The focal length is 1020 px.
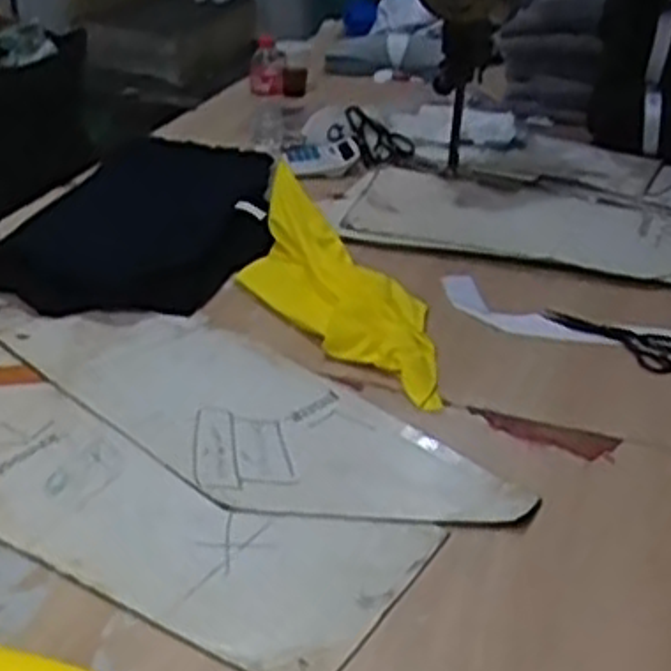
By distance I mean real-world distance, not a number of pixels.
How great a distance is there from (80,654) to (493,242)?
97.1 cm

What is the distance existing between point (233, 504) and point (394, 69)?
4.929ft

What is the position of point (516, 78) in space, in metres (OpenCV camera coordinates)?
(0.385, -0.545, 2.174)

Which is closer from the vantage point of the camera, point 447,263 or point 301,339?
point 301,339

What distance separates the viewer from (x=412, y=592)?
974mm

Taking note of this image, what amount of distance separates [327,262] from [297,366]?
24.5 cm

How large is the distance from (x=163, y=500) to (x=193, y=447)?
0.094 metres

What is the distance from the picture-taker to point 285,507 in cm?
107.6

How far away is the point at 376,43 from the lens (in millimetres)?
2439

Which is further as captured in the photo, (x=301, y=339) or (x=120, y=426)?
(x=301, y=339)

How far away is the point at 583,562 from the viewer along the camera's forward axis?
3.261ft

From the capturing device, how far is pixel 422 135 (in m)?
1.851

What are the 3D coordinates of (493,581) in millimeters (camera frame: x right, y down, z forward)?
(152, 237, 973)

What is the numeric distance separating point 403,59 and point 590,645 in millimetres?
1683

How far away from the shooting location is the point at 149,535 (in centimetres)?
103.0

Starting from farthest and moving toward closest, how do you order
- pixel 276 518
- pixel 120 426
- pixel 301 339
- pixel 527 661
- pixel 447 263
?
pixel 447 263 → pixel 301 339 → pixel 120 426 → pixel 276 518 → pixel 527 661

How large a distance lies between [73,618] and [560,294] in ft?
2.784

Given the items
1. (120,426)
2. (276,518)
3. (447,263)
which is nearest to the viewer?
(276,518)

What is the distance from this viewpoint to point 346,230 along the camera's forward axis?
1645 millimetres

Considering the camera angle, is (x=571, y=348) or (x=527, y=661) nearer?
(x=527, y=661)

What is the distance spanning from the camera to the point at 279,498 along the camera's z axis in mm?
1089

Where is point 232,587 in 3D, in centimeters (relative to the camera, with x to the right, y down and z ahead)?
(-9.9, 24.1, 97.3)

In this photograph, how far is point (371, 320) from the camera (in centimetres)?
137.9
